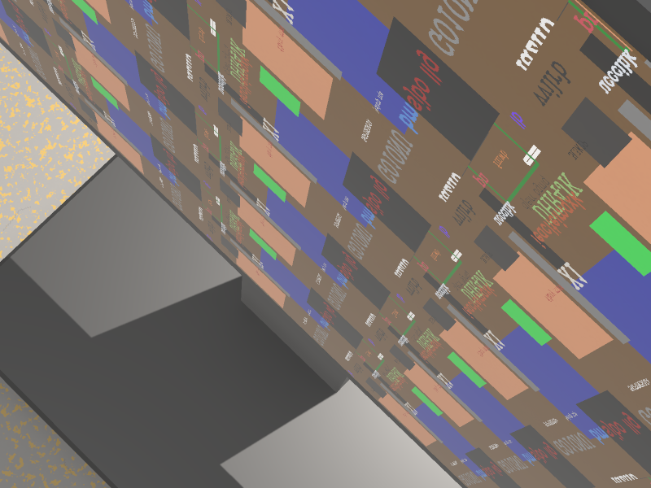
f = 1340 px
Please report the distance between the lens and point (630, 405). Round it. 24 centimeters
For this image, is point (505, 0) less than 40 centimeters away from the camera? Yes
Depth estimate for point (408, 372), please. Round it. 36 centimeters
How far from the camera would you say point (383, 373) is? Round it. 39 centimeters
